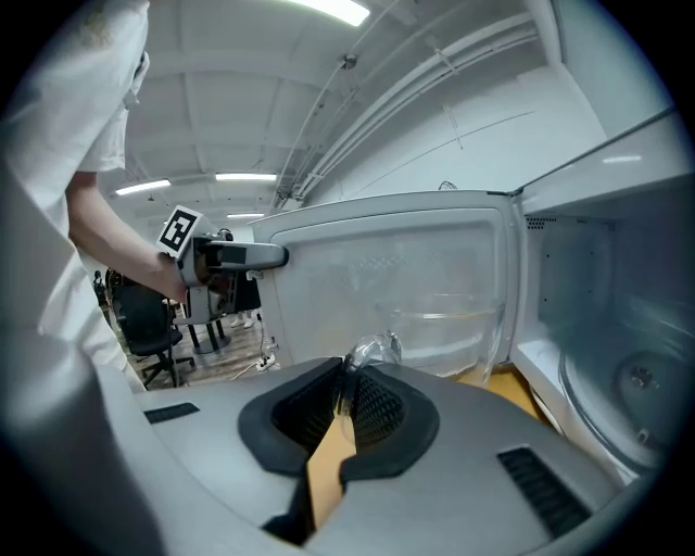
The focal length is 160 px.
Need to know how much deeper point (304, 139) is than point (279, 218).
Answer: By about 235 cm.
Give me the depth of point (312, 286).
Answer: I'd estimate 20 cm.
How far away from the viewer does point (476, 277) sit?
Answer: Roughly 17 cm.
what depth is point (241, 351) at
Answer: 151 cm.
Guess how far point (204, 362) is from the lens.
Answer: Its depth is about 125 cm.
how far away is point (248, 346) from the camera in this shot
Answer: 160 cm, roughly.
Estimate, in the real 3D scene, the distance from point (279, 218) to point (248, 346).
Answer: Somewhere around 195 cm.
